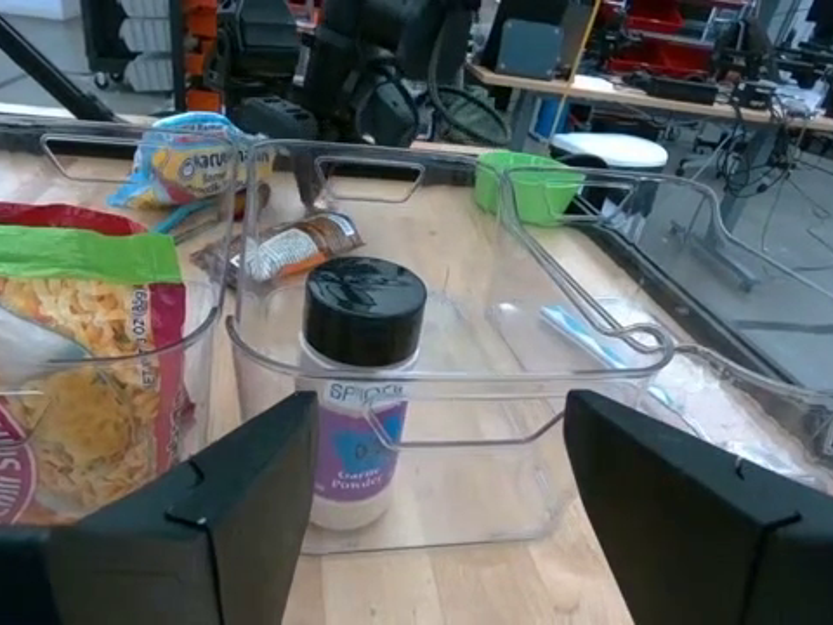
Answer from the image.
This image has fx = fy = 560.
* **gripper tip distance to the noodle packet at column 4, row 382 (inches):** 5.1
* **the black-capped spice jar at column 363, row 391 side relative to gripper (left/right):** left
* **TCP advance needed to reach the black-capped spice jar at column 363, row 391 (inches):** 3.2
